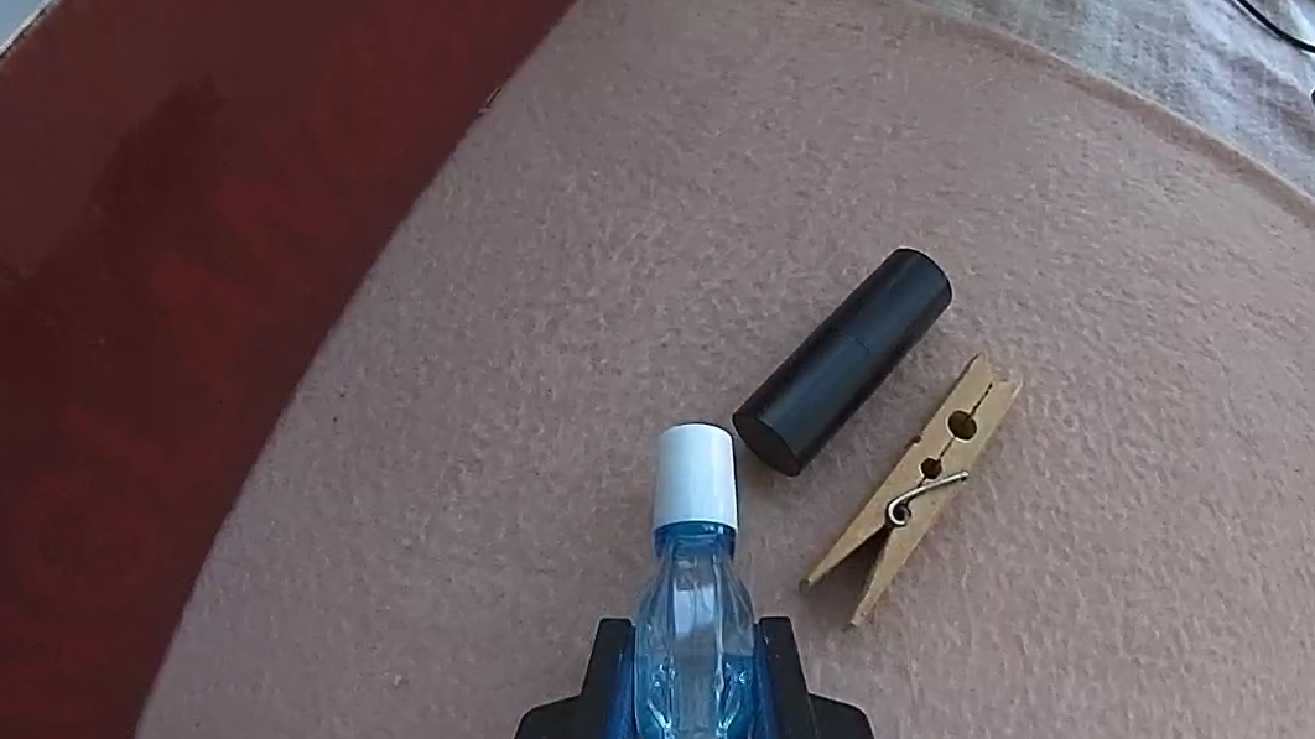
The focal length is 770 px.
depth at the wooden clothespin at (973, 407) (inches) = 5.5
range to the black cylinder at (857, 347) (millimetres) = 141
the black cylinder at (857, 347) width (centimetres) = 1.6
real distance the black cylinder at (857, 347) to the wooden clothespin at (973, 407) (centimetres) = 2.6
